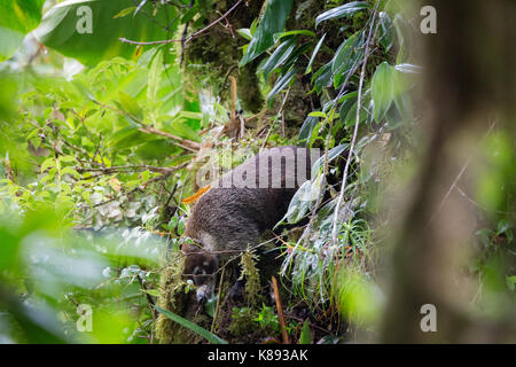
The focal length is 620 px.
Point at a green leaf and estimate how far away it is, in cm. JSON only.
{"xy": [192, 327], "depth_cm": 164.6}
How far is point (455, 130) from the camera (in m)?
0.904
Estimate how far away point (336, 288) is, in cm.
177.9
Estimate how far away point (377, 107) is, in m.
1.738
